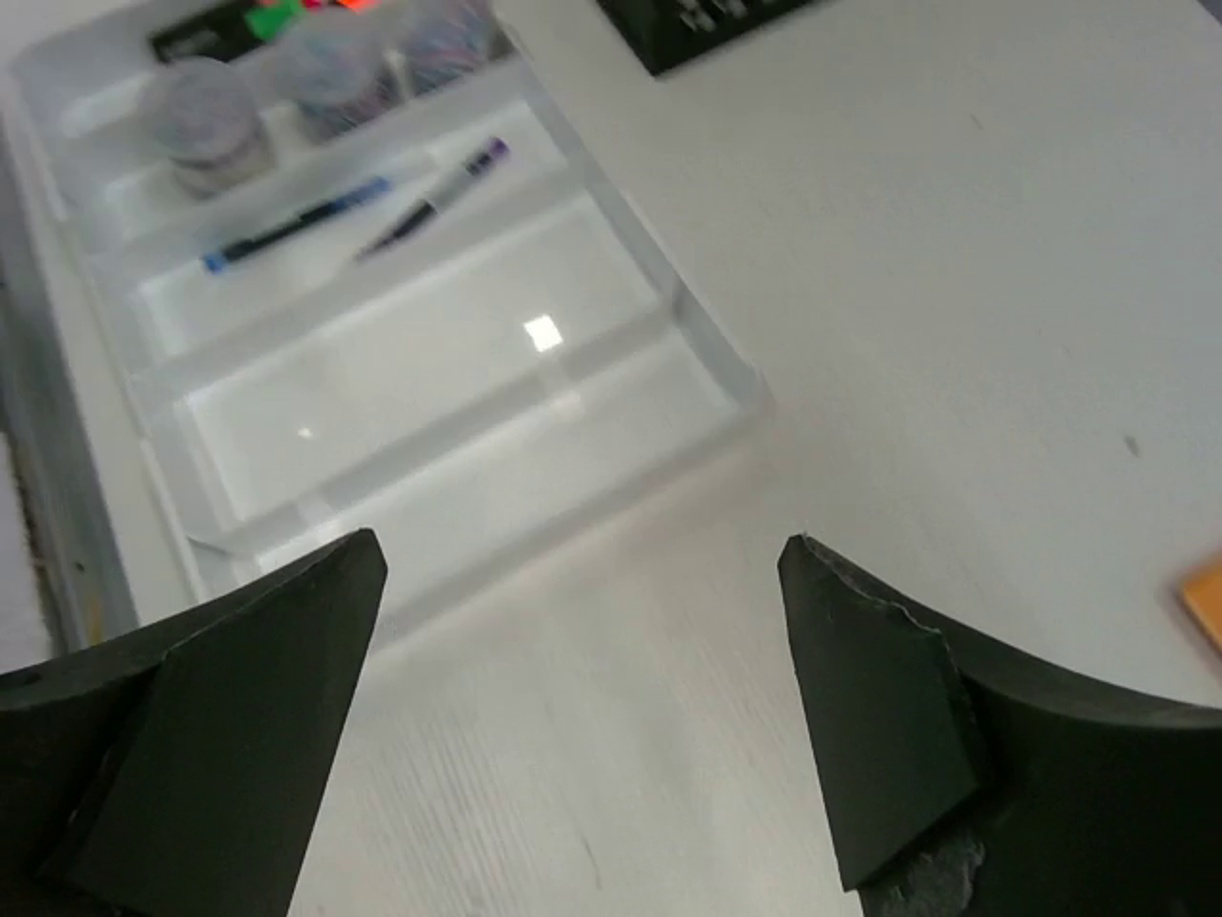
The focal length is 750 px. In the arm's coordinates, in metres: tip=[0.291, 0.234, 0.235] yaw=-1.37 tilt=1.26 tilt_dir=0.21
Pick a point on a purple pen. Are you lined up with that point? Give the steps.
Purple pen: at (482, 163)
Going straight down, the gripper lands at: (614, 672)
Offset right in the picture ≈ -0.077 m
Offset up in the picture ≈ 0.284 m
Picture right, in the arm's axes = (cos(yaw), sin(yaw)) = (cos(-1.37), sin(-1.37)) = (0.199, -0.980)
Picture up, in the arm's axes = (-sin(yaw), cos(yaw)) = (0.980, 0.199)
Move = offset right × picture right + offset up × picture up = -0.077 × (0.199, -0.980) + 0.284 × (0.980, 0.199) = (0.263, 0.132) m
Goal = tip + move = (0.291, 0.234) + (0.263, 0.132) = (0.554, 0.366) m
Distance to move = √(0.263² + 0.132²) = 0.294 m
Lined up (within 0.02 m)? 0.294 ≥ 0.02, so no
